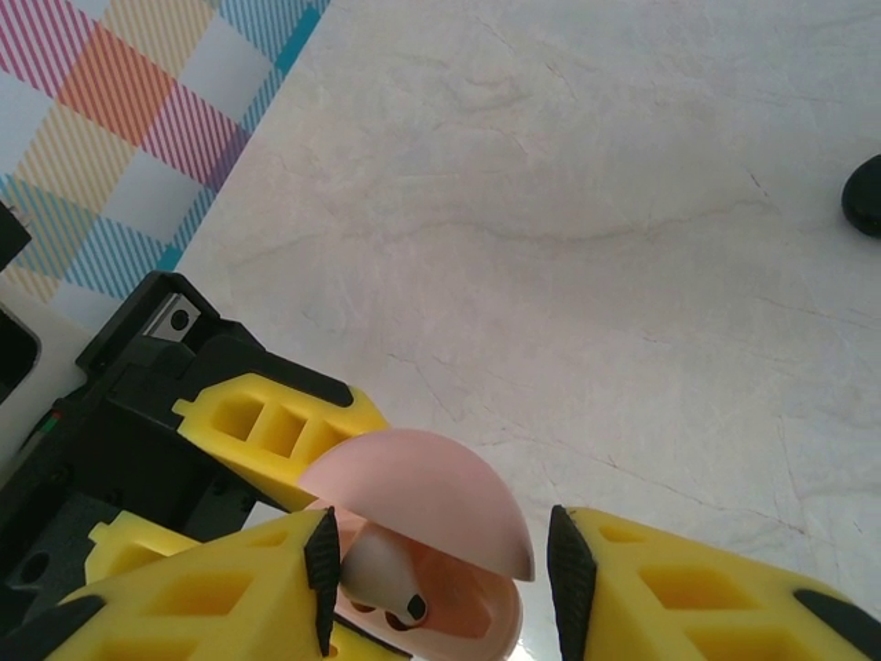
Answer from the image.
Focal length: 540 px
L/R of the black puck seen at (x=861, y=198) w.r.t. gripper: Right.
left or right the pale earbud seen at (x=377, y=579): Left.
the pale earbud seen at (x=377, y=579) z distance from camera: 4 inches.
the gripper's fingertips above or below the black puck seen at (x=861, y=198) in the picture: Below.
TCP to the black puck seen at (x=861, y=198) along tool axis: 9 inches.
